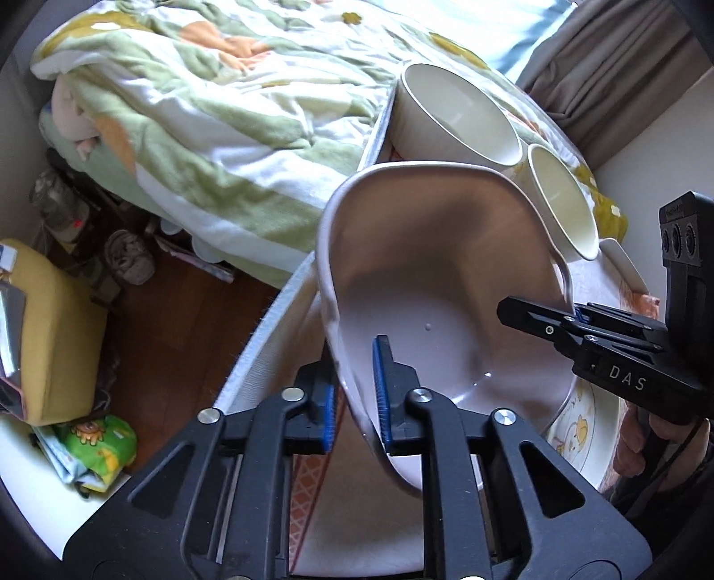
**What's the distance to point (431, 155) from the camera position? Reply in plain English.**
The range from the camera to point (431, 155) is 16.3 centimeters.

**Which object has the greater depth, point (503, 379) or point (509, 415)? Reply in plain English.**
In terms of distance to the camera, between point (503, 379) and point (509, 415) the larger belongs to point (503, 379).

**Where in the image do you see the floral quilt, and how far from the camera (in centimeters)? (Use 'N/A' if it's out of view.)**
(214, 103), 30.3 centimeters

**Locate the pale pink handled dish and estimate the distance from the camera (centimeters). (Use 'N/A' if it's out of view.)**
(429, 277), 16.7 centimeters

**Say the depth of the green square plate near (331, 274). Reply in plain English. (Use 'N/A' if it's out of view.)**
N/A

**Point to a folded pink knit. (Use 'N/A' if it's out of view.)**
N/A

